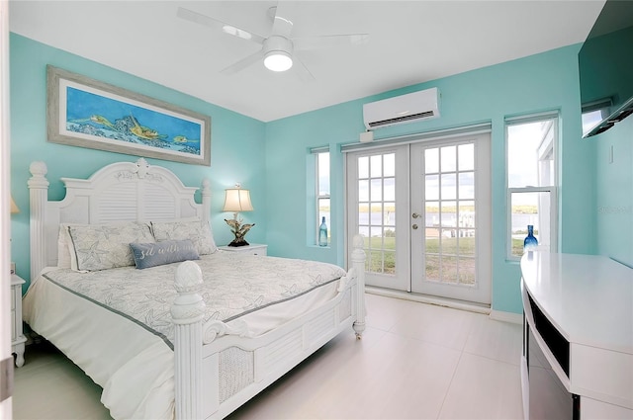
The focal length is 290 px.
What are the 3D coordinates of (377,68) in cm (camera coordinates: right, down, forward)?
(61, -141, 289)

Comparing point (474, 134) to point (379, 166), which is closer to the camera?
point (474, 134)

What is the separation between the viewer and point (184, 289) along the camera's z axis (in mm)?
1128

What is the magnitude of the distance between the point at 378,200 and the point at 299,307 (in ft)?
7.68

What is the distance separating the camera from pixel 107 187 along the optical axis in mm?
2758

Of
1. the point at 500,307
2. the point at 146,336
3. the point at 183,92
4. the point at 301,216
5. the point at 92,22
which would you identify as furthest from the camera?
the point at 301,216

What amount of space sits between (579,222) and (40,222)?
14.7ft

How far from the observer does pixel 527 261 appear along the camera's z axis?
188 cm

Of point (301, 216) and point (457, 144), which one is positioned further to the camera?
point (301, 216)

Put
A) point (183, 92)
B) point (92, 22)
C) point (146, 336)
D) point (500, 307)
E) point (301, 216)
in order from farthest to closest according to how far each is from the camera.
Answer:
point (301, 216)
point (183, 92)
point (500, 307)
point (92, 22)
point (146, 336)

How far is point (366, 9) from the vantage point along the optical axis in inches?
80.2

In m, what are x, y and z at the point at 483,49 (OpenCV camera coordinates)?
(1.48, -1.42, 2.57)

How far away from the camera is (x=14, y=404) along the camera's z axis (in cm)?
168

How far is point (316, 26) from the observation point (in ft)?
7.18

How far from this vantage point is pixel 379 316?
9.73 feet

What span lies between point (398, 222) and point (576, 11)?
2396 mm

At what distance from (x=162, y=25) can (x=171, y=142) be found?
1369 millimetres

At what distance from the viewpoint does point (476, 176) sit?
3191mm

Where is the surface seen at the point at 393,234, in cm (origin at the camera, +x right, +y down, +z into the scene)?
(99, 32, 374)

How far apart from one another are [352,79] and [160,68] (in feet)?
6.41

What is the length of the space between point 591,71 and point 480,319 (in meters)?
2.22

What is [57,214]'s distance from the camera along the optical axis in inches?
97.2

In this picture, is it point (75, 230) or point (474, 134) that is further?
point (474, 134)
